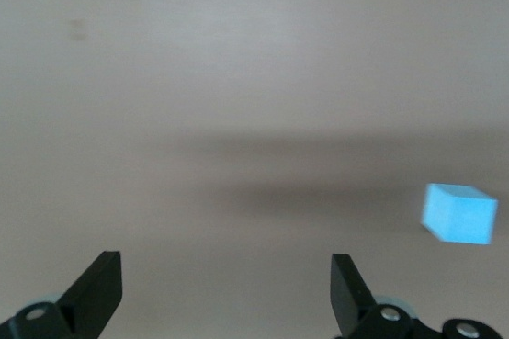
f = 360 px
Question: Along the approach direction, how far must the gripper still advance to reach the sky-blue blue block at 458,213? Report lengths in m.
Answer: 0.279 m

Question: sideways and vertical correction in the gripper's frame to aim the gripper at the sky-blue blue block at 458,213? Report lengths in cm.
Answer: 27.5 cm right, 7.4 cm down

